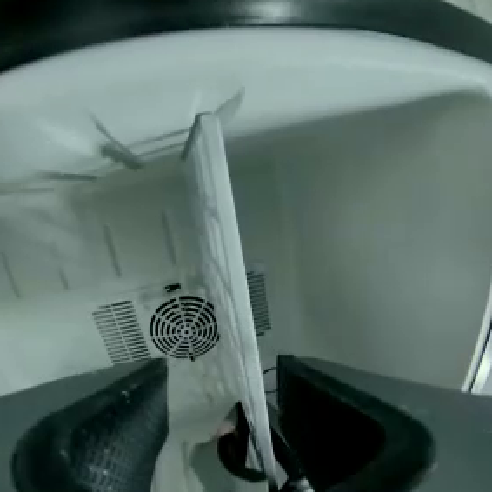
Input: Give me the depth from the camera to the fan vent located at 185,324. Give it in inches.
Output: 11.1in from the camera.
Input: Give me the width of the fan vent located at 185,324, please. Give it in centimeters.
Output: Around 7.7cm across.
